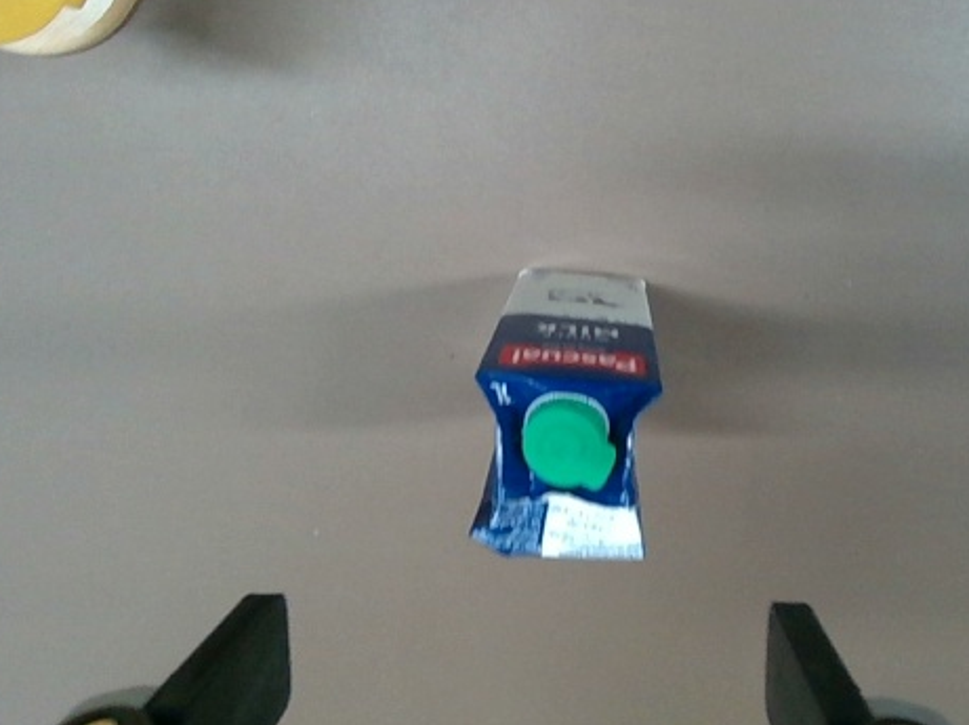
Query: tool tip to the green cap, distance please
Result: 0.138 meters
